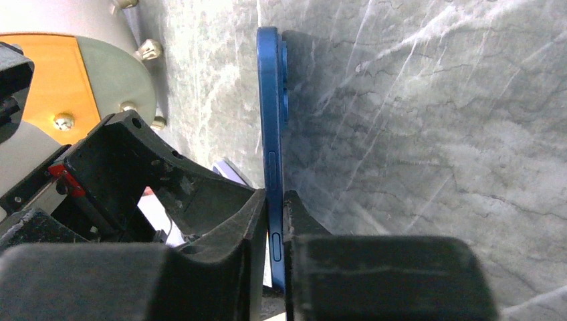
- Give me the direct distance from point 220,139 to point 401,82.
A: 1027 mm
B: 216 mm
C: 364 mm
D: 611 mm
- B
- Is point 220,139 nearer than 210 mm to the camera or not?
A: No
B: Yes
- A
- Report the depth value at point 327,126.
A: 79 mm
B: 41 mm
C: 22 mm
D: 150 mm
- D
- Say the depth of point 241,108.
A: 157 mm
B: 506 mm
C: 343 mm
D: 232 mm
- D
- Guess how far point 132,57 is from the lens.
A: 1517 mm
B: 747 mm
C: 368 mm
D: 181 mm
- C
- How far away from the viewer does point 398,109 sit?
A: 112 mm
B: 57 mm
- A
- Compare the depth of point 210,241 and point 401,82; which is closer to the camera?
A: point 210,241
B: point 401,82
- A
